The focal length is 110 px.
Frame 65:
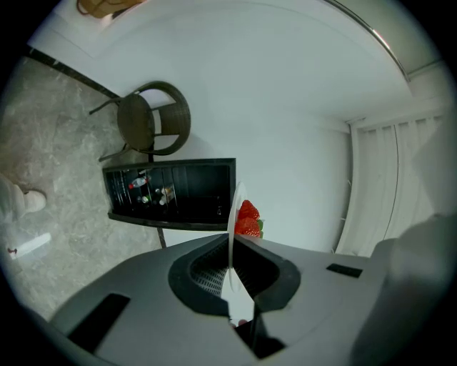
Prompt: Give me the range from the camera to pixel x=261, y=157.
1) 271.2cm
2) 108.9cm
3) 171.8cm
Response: 2) 108.9cm

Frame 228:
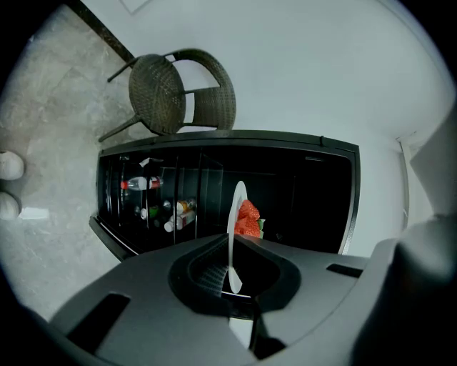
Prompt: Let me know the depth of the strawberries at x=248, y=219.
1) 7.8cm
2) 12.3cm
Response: 2) 12.3cm

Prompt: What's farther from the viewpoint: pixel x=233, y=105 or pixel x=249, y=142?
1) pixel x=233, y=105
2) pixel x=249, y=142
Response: 1) pixel x=233, y=105

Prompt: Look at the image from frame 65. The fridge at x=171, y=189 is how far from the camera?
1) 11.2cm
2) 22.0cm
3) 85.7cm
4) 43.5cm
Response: 3) 85.7cm

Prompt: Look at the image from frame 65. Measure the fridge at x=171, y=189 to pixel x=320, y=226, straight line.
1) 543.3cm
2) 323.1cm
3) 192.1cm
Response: 3) 192.1cm

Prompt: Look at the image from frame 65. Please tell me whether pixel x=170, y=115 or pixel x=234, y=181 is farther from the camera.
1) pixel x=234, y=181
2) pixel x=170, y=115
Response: 2) pixel x=170, y=115

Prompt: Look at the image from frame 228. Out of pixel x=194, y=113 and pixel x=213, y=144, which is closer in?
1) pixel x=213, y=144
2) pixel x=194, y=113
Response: 1) pixel x=213, y=144

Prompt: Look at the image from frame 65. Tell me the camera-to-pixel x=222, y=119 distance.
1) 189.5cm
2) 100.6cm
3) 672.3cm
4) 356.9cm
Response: 2) 100.6cm

